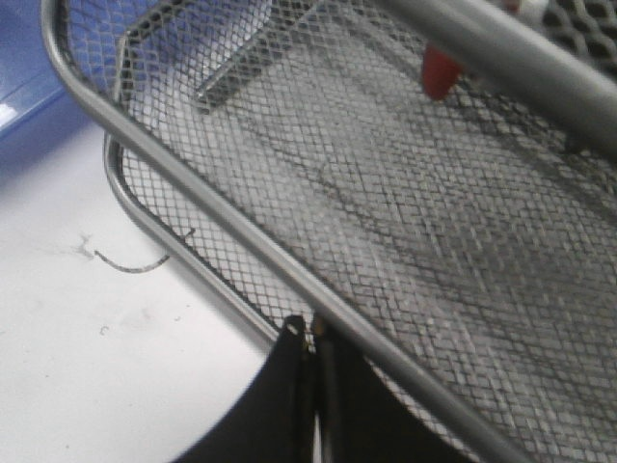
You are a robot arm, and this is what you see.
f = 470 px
Pixel [94, 159] appears at a camera distance of 217 millimeters.
Looking through the camera, pixel [67, 445] is about 173 millimeters away.
The direct distance between pixel [521, 335] and pixel [67, 445] works out to 179 millimeters.
Between pixel [554, 21] and pixel [255, 67], the greater distance from the camera belongs to pixel [255, 67].
The Euclidean distance from pixel [255, 67] to pixel [94, 159] measures 88 millimeters.
